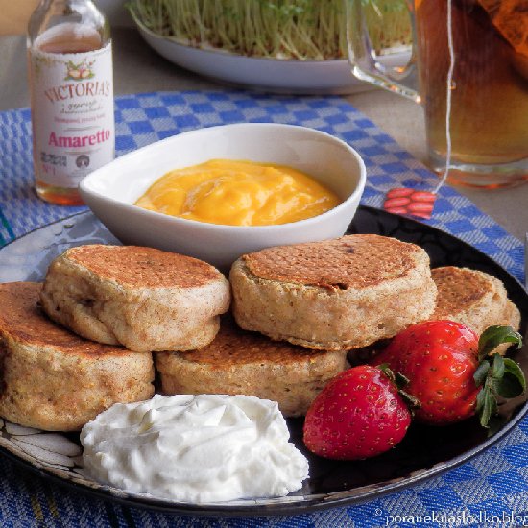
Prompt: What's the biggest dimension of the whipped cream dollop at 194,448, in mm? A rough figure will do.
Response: around 67 mm

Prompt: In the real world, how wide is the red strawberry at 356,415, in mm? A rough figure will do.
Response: around 32 mm

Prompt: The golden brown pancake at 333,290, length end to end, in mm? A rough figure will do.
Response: around 66 mm

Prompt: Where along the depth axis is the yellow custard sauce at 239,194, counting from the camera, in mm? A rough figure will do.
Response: around 490 mm

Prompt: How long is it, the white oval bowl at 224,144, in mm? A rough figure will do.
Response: around 107 mm

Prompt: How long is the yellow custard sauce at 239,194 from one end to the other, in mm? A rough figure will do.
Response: around 76 mm

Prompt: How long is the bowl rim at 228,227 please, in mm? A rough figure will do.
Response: around 106 mm

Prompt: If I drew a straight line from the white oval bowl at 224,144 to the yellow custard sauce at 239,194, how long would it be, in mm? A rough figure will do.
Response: around 51 mm

